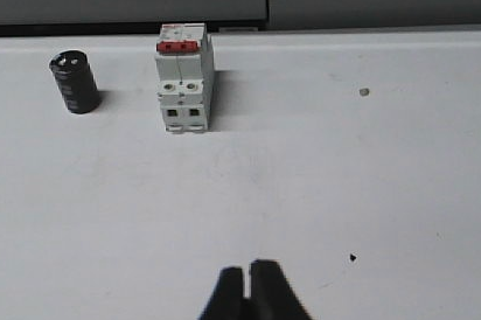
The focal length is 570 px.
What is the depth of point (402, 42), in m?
0.53
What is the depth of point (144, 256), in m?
0.39
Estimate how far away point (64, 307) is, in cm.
36.7
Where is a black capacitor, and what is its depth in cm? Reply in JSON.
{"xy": [70, 69], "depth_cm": 45.9}
